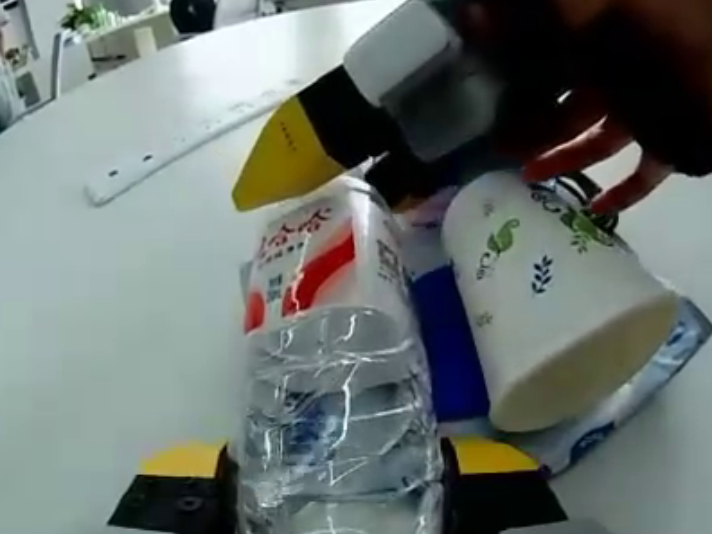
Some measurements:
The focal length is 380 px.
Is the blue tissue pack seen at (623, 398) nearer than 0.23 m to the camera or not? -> yes
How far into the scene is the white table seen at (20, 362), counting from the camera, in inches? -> 5.7 in
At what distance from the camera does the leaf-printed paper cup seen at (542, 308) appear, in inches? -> 3.5 in
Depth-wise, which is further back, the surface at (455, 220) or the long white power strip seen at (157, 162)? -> the long white power strip seen at (157, 162)
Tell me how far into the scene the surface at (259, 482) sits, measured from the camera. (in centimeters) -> 8.8 cm
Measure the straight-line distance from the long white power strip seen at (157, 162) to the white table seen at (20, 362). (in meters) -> 0.197 m
